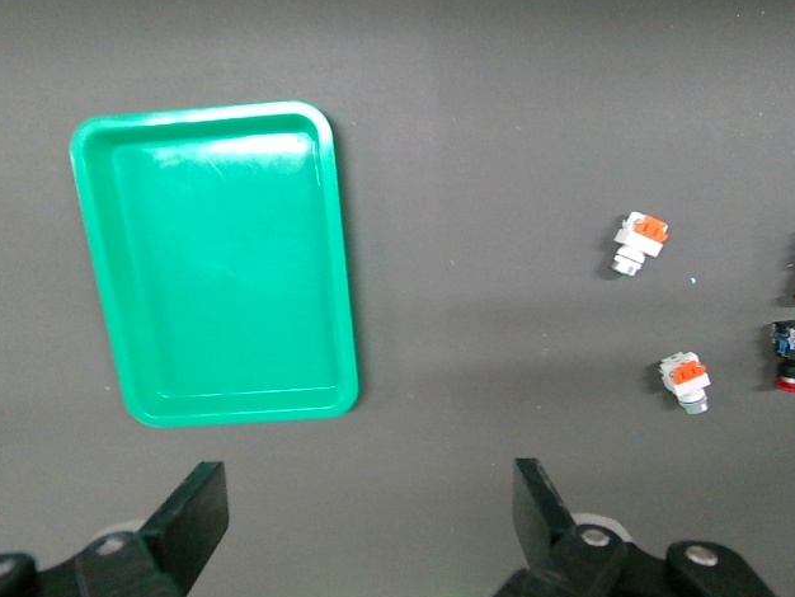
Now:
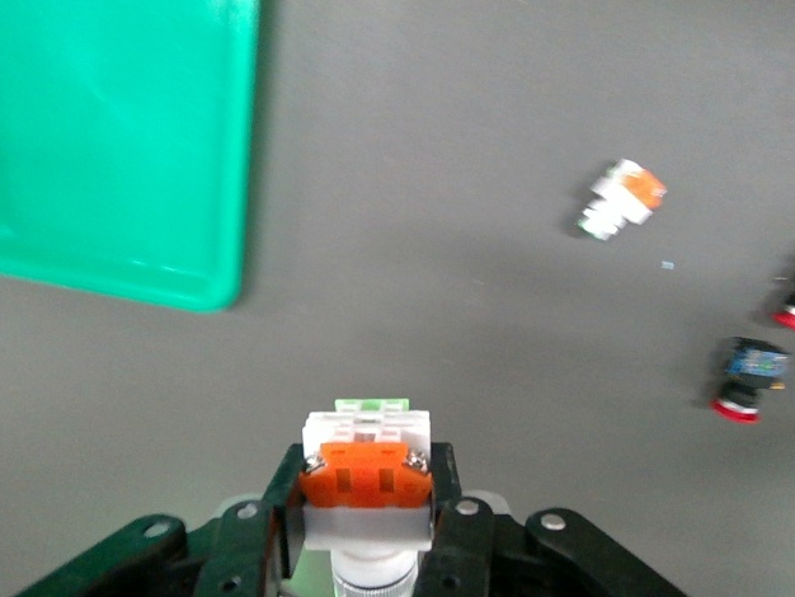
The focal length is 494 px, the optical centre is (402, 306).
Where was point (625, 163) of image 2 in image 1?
[631, 214]
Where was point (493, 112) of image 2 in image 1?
[521, 206]
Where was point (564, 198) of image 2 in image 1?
[594, 253]
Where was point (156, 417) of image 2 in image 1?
[307, 520]
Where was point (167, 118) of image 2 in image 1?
[281, 276]
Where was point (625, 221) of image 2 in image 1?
[647, 257]
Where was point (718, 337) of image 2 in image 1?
[757, 326]
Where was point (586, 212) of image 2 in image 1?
[616, 258]
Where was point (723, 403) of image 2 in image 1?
[786, 380]
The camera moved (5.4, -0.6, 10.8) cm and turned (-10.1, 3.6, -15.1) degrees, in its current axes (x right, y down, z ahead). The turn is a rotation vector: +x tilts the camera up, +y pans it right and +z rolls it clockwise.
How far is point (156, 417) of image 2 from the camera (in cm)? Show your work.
Same point in image 1: (307, 520)
Lens distortion: small
Without the rotation = (307, 520) rotated by (10.1, -3.6, 15.1) degrees = (241, 392)
Shift in x = 241 - 156 = 85 px
Pixels from centre = 241 - 402 = -161 px
Depth = (focal length * move right - pixels from centre * move ahead) / shift = (494 * 5.4 - (-161) * 10.8) / 85 = (2667.6 - (-1738.8)) / 85 = 4406.4 / 85 = 51.8 cm
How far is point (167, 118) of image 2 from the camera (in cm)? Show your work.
Same point in image 1: (281, 276)
Lens distortion: small
Without the rotation = (281, 276) rotated by (10.1, -3.6, 15.1) degrees = (268, 150)
Shift in x = 268 - 167 = 101 px
Pixels from centre = 268 - 402 = -134 px
Depth = (focal length * move right - pixels from centre * move ahead) / shift = (494 * 5.4 - (-134) * 10.8) / 101 = (2667.6 - (-1447.2)) / 101 = 4114.8 / 101 = 40.7 cm
